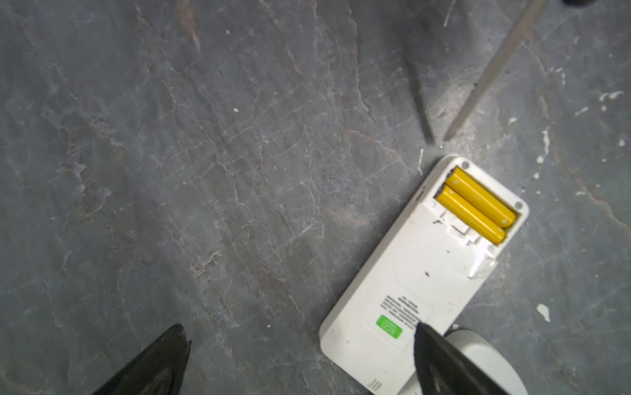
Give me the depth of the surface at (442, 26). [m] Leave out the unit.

0.151

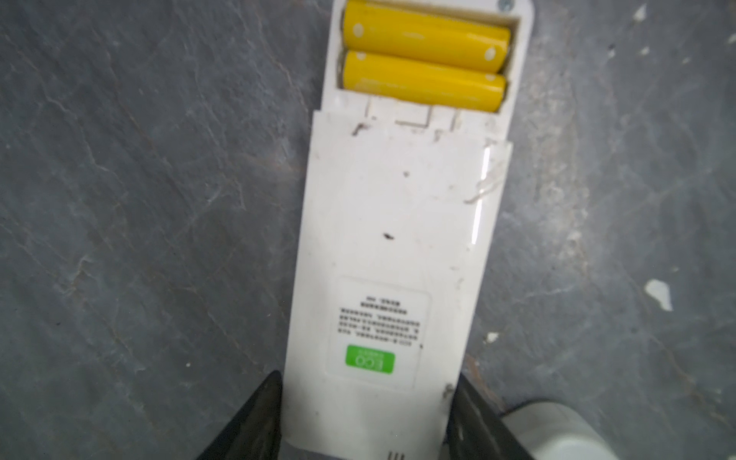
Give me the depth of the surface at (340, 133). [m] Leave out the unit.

0.070

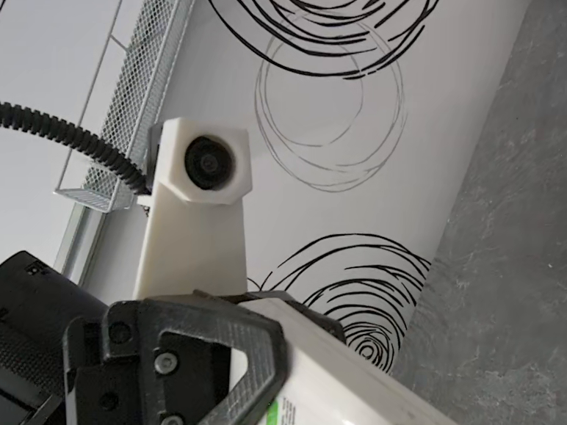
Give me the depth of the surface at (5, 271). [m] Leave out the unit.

0.273

